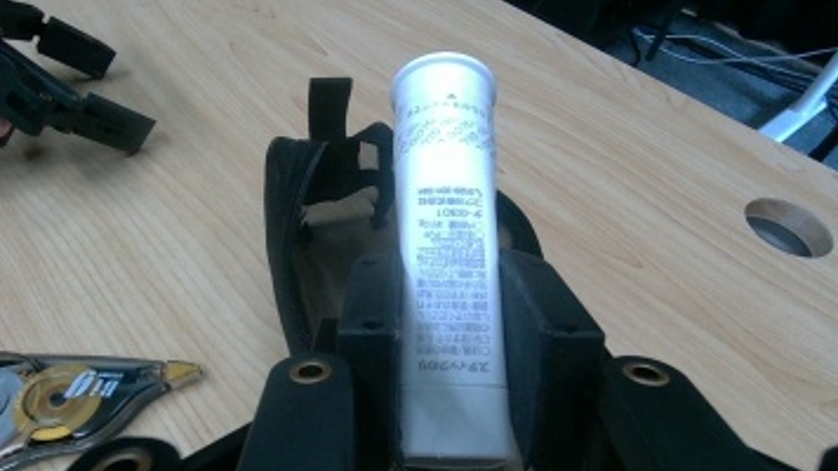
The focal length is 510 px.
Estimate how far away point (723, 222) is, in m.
0.306
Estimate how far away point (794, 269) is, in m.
0.286
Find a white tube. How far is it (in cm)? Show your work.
Location: (446, 272)
Edge pixels: (403, 262), (497, 257)
Apparent size = sqrt((497 - 403)**2 + (262 - 257)**2) = 94 px
Actual size ~ 2.0 cm
Depth = focal length * actual size / apparent size = 510 * 2.0 / 94 = 10.9 cm
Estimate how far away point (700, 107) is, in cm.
38.7
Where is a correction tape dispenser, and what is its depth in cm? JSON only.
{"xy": [27, 406], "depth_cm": 19.1}
